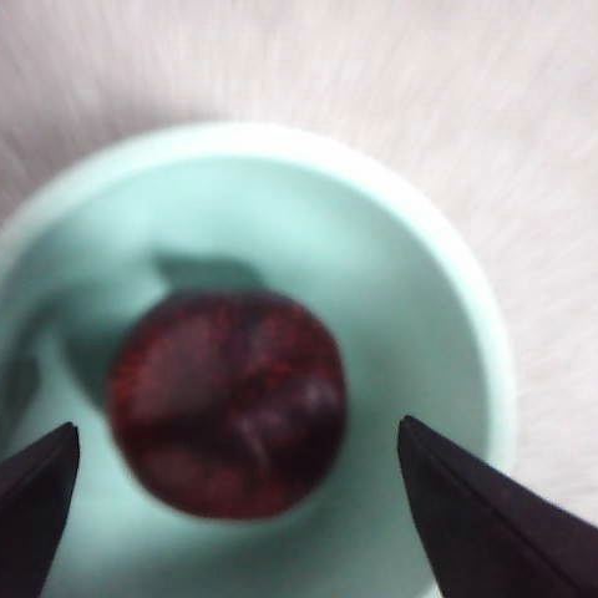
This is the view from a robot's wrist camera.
find the forward offset of the bowl at pixel (457, 312) from the fingertips along the gripper's pointing direction
17 millimetres

To center the bowl at pixel (457, 312) on the gripper's axis, what sideways and vertical motion is required?
49 millimetres to the right, 22 millimetres up

The plum at pixel (227, 405) sideways from the fingers: how far?
4 millimetres to the left

Estimate how far from the lens the plum at pixel (227, 405) is.
116 millimetres

